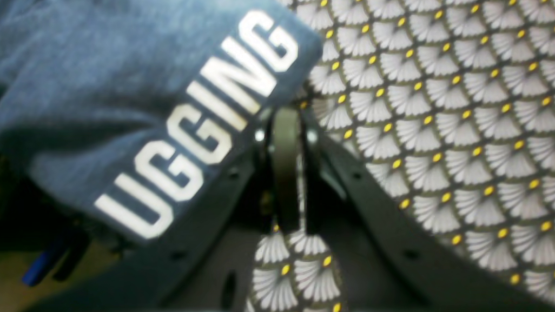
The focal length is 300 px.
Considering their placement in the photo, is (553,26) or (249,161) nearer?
(249,161)

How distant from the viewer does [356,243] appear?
0.07m

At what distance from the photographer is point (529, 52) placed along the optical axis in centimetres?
20.2

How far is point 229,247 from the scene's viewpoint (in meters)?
0.07

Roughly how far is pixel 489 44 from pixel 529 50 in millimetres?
28

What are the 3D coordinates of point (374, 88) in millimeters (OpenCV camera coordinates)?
(70, -48, 207)

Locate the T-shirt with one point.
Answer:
[112, 66]

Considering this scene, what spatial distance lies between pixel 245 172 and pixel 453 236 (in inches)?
6.32

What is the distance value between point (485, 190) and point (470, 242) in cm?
3.6

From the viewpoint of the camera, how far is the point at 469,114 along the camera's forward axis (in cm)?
19.7

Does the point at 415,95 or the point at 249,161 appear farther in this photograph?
the point at 415,95

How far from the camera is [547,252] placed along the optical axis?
0.572ft

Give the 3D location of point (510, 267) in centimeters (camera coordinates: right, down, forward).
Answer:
(14.6, 7.0, 17.5)

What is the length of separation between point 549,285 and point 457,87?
0.14 m

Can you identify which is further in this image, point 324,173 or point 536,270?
point 536,270

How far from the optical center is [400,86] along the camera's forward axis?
0.675ft

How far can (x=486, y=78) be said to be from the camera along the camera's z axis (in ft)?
0.66

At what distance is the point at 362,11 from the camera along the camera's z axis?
0.22 metres
